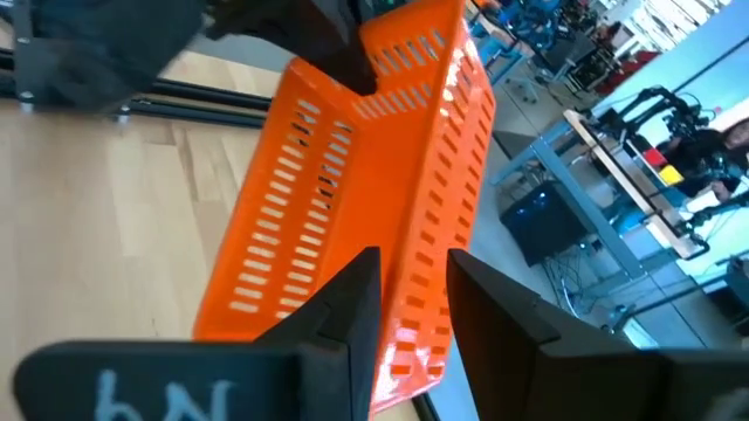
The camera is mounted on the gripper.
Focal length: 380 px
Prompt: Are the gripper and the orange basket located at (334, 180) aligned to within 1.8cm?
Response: Nope

